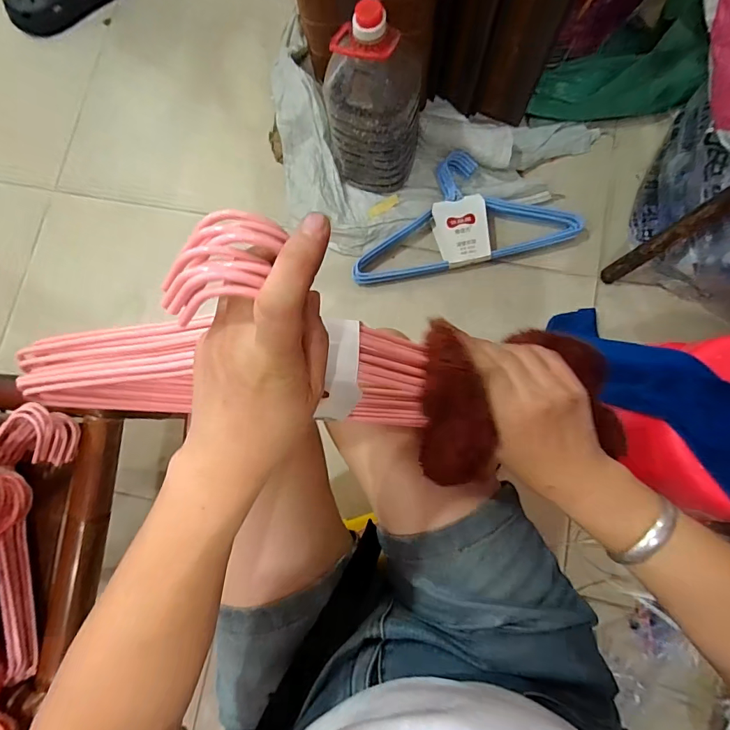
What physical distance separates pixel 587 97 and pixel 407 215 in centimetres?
41.4

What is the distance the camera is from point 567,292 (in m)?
0.843

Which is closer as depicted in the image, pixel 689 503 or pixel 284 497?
pixel 284 497

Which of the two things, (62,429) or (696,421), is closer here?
(62,429)

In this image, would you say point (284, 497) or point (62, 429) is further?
point (62, 429)

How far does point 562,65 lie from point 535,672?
3.277ft

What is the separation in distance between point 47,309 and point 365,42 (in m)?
0.821

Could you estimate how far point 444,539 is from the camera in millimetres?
381

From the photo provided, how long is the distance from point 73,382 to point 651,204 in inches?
37.85

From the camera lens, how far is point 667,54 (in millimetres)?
807

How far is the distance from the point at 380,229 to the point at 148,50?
75.9 cm

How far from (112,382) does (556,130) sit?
0.948m

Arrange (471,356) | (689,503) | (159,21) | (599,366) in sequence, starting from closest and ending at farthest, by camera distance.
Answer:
(471,356) → (599,366) → (689,503) → (159,21)

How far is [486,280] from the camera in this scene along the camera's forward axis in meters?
0.846

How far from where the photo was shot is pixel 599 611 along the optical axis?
0.734m

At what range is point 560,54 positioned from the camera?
0.831 meters

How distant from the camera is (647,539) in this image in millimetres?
290

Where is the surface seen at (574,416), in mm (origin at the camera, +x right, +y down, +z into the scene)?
(154, 38, 311)

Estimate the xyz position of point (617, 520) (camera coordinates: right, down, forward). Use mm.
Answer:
(176, 109, 296)

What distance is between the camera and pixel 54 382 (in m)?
0.359

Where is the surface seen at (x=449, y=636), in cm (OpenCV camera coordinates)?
(7.6, 24.2, 37.8)

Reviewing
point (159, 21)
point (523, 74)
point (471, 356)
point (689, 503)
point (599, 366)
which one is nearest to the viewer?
point (471, 356)

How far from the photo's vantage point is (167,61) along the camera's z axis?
1030 mm
